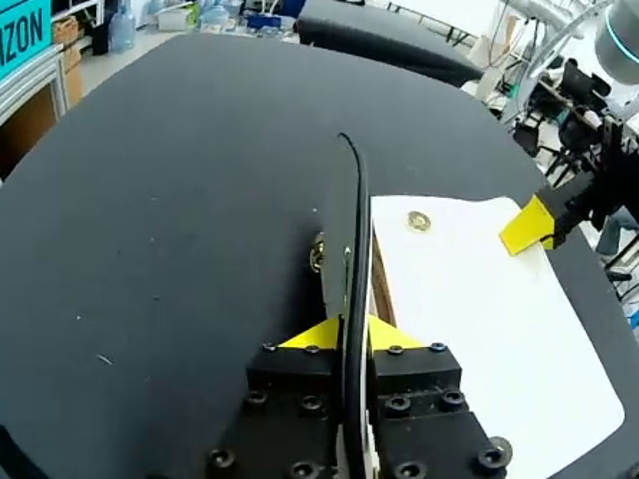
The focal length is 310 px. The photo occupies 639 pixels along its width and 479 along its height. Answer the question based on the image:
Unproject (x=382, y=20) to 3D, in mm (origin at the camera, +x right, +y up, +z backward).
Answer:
(269, 1012, -1121)

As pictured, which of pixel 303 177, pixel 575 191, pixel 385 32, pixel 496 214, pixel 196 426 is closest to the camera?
pixel 196 426

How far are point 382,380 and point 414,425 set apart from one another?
0.02m

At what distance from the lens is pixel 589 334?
196 mm

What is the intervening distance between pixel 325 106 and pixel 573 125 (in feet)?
9.67

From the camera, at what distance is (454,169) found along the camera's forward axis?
0.32 metres

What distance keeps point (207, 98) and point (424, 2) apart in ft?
16.27

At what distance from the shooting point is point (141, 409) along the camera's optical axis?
11.9 centimetres

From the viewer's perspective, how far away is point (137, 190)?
0.21m

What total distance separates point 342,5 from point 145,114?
152.8 centimetres

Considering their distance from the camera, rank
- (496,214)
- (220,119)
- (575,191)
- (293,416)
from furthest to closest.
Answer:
1. (220,119)
2. (496,214)
3. (575,191)
4. (293,416)

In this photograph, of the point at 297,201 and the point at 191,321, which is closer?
the point at 191,321

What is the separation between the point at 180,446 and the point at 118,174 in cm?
21.0

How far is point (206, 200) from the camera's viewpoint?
0.22 m

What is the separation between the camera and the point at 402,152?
0.32m

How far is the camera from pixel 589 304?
222 millimetres

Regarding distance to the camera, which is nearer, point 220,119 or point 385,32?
point 220,119

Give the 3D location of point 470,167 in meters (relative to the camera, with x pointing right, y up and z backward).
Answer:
(0.187, 0.089, -0.339)

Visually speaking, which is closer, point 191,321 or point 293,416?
point 293,416

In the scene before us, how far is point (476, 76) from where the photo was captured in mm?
906

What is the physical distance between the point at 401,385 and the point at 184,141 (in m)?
0.27

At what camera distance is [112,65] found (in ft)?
7.14

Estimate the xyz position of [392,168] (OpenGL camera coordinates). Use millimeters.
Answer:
(73, 71, -294)
